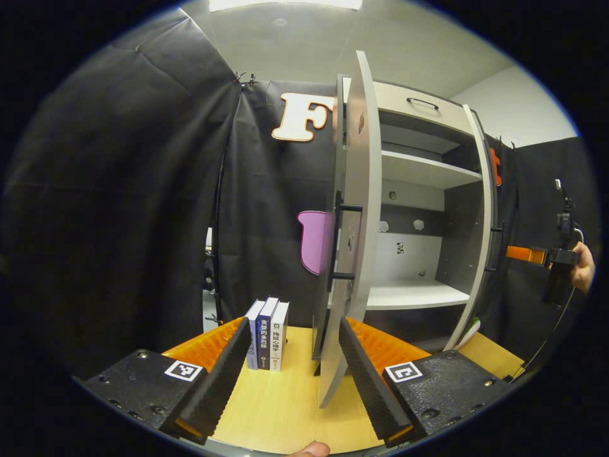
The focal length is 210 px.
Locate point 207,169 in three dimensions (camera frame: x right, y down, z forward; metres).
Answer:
(-0.339, -0.237, 0.631)

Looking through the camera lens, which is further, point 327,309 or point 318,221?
point 318,221

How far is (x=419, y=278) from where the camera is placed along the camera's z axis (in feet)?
2.353

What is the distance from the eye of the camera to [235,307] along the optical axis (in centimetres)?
75.0

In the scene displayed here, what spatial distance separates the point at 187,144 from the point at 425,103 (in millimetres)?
761

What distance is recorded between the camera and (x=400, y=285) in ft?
2.142

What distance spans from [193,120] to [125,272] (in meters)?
0.555

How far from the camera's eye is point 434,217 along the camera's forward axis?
27.91 inches

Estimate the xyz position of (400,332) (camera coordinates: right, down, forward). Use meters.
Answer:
(0.356, 0.427, 0.591)

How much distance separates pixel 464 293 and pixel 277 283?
0.729m

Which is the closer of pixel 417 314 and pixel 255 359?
pixel 255 359

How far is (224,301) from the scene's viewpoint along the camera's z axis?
743 mm

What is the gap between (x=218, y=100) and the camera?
0.582 m

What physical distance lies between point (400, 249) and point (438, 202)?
0.937 ft

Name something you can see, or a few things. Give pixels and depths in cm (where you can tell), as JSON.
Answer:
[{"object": "drawer", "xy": [422, 105], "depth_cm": 43.2}, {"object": "pale wooden table", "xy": [285, 412]}, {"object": "black handle", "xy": [335, 241]}, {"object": "cabinet", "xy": [431, 190], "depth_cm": 71.1}]

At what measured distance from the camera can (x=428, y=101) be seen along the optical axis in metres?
0.429

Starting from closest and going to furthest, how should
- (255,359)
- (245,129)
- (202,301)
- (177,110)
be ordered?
(177,110) < (255,359) < (202,301) < (245,129)

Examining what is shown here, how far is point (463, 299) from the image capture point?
1.478 ft
